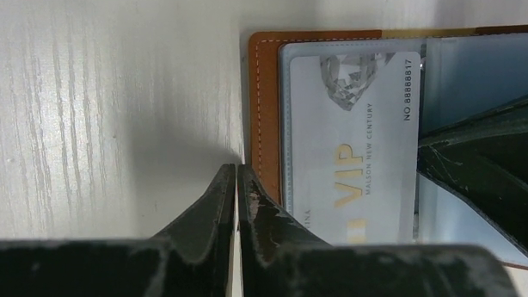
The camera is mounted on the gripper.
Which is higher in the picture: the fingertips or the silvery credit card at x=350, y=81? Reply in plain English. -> In the picture, the silvery credit card at x=350, y=81 appears higher than the fingertips.
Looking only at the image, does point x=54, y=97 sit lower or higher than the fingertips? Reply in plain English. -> Point x=54, y=97 is higher in the image.
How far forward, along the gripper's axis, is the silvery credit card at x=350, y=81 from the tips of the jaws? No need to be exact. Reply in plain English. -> It's 26 mm.
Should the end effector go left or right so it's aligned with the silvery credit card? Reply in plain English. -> Right, that's it.
